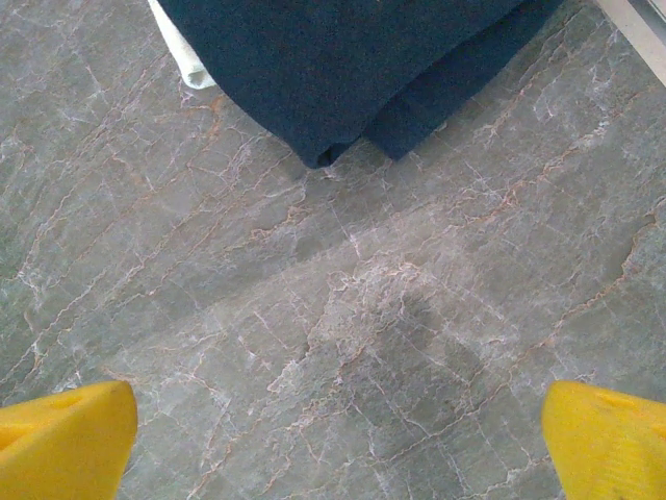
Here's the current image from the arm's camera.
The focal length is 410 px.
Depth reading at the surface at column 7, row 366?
The camera is 9.0 in from the surface at column 7, row 366.
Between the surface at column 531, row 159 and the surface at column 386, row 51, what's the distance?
Close to 4.0 in.
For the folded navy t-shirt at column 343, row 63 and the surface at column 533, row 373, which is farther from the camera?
The surface at column 533, row 373 is more distant.
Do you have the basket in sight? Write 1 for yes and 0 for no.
0
